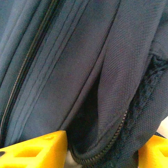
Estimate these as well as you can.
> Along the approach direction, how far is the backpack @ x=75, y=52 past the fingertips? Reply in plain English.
The axial distance from the jaws to the backpack @ x=75, y=52 is 0.009 meters.
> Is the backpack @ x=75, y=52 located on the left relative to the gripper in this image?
Yes.
